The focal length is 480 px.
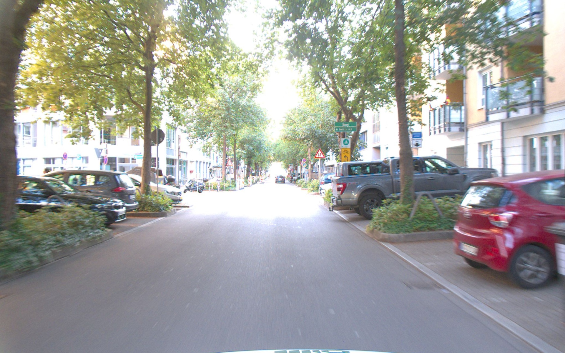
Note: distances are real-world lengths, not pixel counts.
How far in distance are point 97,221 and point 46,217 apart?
114 centimetres

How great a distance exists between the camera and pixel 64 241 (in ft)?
30.9

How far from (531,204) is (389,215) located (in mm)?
5064

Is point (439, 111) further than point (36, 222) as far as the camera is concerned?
Yes

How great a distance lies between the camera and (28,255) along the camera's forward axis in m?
7.96

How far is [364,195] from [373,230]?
4.43 m

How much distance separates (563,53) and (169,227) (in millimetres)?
13341

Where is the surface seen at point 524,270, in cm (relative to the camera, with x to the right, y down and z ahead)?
(321, 124, 642)

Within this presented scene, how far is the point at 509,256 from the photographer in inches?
250

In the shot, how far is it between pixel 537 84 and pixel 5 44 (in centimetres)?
1558

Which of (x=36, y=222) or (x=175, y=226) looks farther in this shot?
(x=175, y=226)

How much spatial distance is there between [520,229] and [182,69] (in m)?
18.3

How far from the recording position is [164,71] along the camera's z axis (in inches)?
719

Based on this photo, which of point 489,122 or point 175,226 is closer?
point 175,226

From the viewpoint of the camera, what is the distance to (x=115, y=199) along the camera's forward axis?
14.0m

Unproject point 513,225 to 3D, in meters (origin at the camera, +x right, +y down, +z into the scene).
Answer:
(3.05, 0.66, 6.41)

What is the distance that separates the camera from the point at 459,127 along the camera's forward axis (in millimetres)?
22960

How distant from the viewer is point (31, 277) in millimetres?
7672

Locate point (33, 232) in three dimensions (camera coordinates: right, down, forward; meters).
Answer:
(-4.70, 1.04, 8.80)

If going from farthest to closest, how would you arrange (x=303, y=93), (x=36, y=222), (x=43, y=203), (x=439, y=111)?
(x=303, y=93) → (x=439, y=111) → (x=43, y=203) → (x=36, y=222)

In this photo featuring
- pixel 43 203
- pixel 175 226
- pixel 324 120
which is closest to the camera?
pixel 43 203

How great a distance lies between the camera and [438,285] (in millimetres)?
6755

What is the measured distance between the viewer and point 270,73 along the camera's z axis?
25.0 metres
